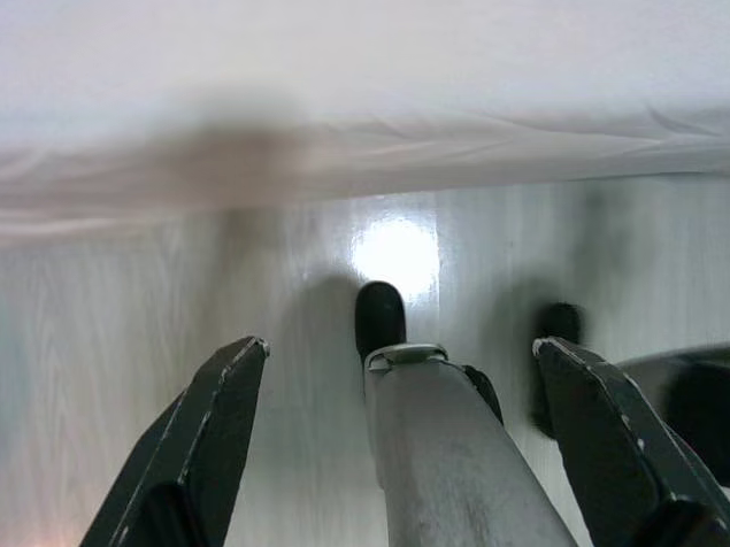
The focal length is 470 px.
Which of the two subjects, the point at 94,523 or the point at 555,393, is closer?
the point at 94,523

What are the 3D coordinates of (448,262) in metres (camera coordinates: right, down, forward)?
(0.114, -0.015, 0.635)

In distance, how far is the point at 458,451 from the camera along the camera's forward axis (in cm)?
19.6

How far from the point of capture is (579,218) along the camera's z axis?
632 millimetres

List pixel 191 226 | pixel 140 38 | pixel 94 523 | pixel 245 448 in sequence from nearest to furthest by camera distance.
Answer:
pixel 94 523 → pixel 245 448 → pixel 140 38 → pixel 191 226

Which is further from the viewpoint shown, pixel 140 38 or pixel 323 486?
pixel 323 486

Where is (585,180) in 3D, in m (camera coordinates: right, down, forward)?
(0.298, -0.125, 0.626)

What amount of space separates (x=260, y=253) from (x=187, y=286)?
11.1 centimetres

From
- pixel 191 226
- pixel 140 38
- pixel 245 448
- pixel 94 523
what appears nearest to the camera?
pixel 94 523

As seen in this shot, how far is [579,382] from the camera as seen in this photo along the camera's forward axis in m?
0.091

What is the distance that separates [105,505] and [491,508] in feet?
0.449

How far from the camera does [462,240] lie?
0.628 metres

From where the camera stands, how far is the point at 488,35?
0.721ft

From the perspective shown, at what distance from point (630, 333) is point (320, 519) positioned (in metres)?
0.508

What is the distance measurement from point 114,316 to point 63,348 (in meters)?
0.087

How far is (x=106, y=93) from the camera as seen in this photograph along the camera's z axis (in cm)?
25.0

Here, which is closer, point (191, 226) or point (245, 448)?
point (245, 448)

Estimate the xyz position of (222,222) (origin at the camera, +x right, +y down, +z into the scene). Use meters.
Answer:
(-0.191, -0.069, 0.628)

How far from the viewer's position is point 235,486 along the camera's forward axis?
86 millimetres

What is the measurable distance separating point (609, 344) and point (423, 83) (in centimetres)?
54.4

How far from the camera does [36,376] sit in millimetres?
657

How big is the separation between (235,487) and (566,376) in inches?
2.74

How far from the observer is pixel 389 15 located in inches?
8.23
